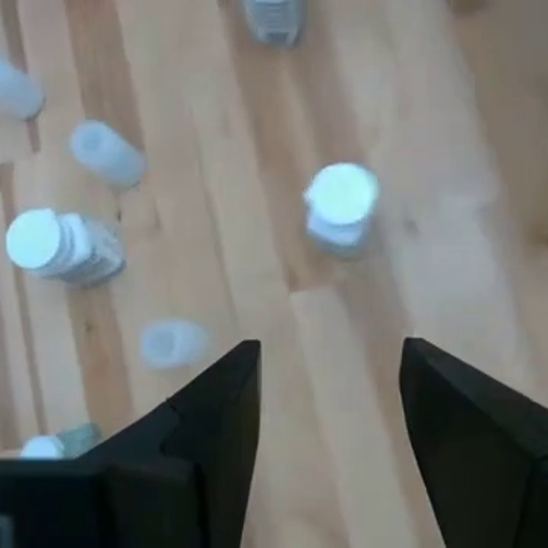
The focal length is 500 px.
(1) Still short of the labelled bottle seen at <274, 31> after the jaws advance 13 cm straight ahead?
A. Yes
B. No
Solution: A.
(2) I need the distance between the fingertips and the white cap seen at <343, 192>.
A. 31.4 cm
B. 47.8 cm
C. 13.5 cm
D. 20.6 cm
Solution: D.
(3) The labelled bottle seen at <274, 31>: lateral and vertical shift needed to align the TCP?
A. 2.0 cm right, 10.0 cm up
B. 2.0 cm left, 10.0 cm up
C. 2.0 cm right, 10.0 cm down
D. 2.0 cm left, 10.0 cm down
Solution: B.
